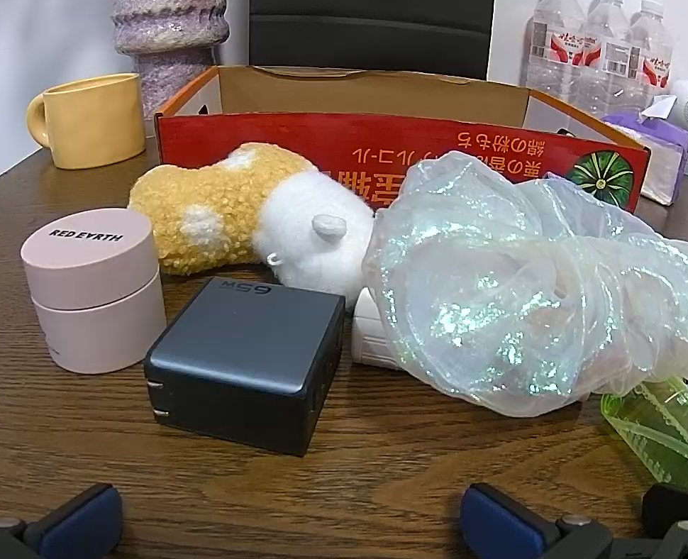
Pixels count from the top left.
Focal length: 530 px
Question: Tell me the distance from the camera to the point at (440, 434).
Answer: Approx. 18.2 centimetres

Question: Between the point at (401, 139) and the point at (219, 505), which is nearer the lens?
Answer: The point at (219, 505)

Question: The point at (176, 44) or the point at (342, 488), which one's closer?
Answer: The point at (342, 488)

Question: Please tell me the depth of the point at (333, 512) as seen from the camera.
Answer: Approx. 15.0 centimetres

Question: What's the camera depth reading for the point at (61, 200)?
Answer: Approx. 37.6 centimetres

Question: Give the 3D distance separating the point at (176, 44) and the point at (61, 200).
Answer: Approx. 23.8 centimetres

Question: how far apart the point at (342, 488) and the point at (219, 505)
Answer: Approx. 3.9 centimetres

